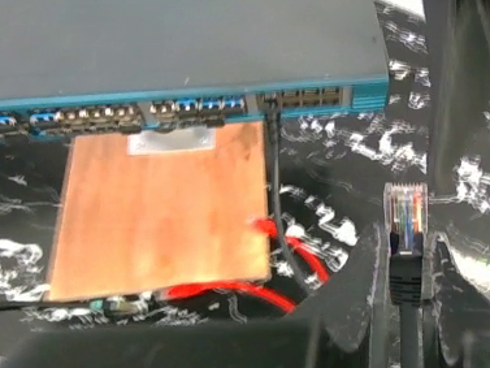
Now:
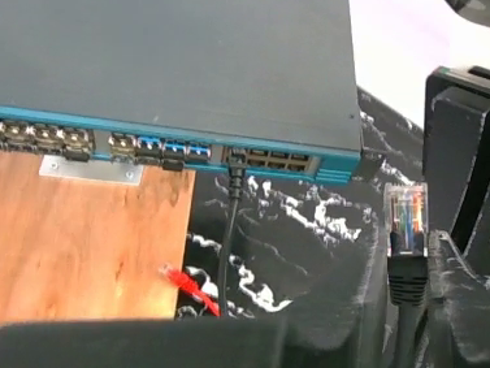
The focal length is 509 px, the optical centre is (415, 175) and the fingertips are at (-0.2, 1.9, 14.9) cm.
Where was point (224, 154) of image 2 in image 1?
[258, 102]
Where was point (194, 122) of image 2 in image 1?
[221, 77]
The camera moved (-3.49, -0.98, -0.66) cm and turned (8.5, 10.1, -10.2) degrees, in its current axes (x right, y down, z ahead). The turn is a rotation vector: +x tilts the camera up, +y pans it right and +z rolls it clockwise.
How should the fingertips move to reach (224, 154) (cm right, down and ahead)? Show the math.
Match in image 1: (258, 102)
Lens distortion: small
With the camera's turn undone = (258, 102) rotated by (-8.5, -10.1, 10.2) degrees = (167, 139)
Disparity in x = 167 - 224 = -57 px
Pixels from centre = 167 - 415 = -248 px
Depth = (focal length * move right - pixels from centre * move ahead) / disparity = (509 * (-3.49) - (-248) * (-0.66)) / (-57) = (-1776.41 - 163.68) / (-57) = -1940.09 / (-57) = 34.0 cm
Right of the camera = (x - centre x) * depth / focal length = (224 - 415) * 34.0 / 509 = -12.8 cm
Down from the camera = (y - centre y) * depth / focal length = (154 - 175) * 34.0 / 509 = -1.4 cm
Offset = (right, down, depth) - fingertips = (-12.8, -1.4, 34.0) - (-0.2, 1.9, 14.9) = (-12.6, -3.3, 19.1) cm
Is that point where the fingertips would close? no
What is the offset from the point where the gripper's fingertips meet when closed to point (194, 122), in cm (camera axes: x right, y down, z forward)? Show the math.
Match in image 1: (221, 77)
Lens distortion: small
With the camera's turn undone = (221, 77) rotated by (-8.5, -10.1, 10.2) degrees = (132, 106)
Disparity in x = 132 - 194 = -62 px
Pixels from centre = 132 - 415 = -283 px
Depth = (focal length * move right - pixels from centre * move ahead) / disparity = (509 * (-3.49) - (-283) * (-0.66)) / (-62) = (-1776.41 - 186.78) / (-62) = -1963.19 / (-62) = 31.7 cm
Right of the camera = (x - centre x) * depth / focal length = (194 - 415) * 31.7 / 509 = -13.8 cm
Down from the camera = (y - centre y) * depth / focal length = (122 - 175) * 31.7 / 509 = -3.3 cm
Offset = (right, down, depth) - fingertips = (-13.8, -3.3, 31.7) - (-0.2, 1.9, 14.9) = (-13.6, -5.2, 16.8) cm
Is that point where the fingertips would close? no
